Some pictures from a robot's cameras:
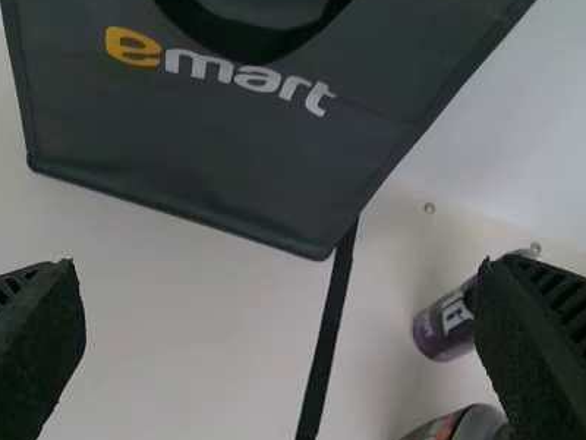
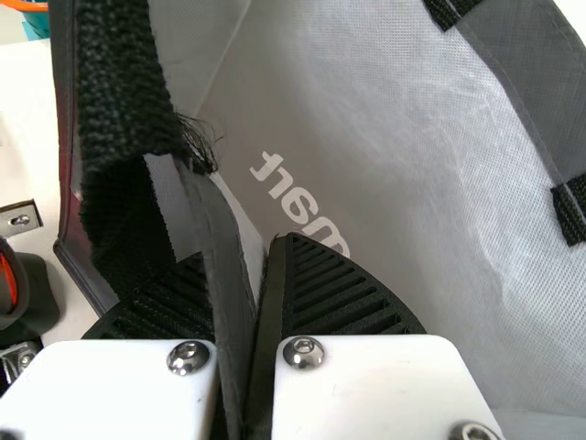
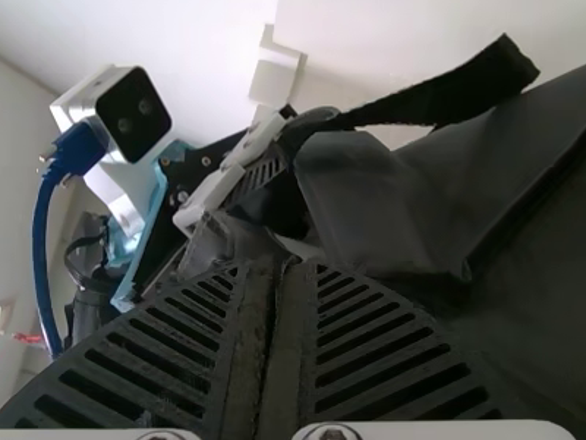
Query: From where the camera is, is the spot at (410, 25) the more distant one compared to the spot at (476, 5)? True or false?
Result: true
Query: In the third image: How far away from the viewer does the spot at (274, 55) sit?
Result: 80.4 centimetres
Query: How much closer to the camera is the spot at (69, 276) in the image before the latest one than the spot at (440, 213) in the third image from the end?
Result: 23.9 centimetres
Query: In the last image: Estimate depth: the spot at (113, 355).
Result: 8.6 centimetres
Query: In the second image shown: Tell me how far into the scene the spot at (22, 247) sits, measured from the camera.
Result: 40.4 centimetres
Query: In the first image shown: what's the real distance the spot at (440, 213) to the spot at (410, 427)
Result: 24.3 centimetres
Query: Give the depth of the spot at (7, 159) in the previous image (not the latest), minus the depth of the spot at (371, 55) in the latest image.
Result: -27.3 centimetres
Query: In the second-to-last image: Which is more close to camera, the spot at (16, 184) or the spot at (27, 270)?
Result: the spot at (27, 270)
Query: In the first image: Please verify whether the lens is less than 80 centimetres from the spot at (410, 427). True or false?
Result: true
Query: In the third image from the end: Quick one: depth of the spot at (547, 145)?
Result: 55.7 centimetres
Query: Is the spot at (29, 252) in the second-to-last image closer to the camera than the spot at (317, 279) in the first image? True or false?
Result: true
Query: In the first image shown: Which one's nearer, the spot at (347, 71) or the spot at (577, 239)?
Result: the spot at (347, 71)
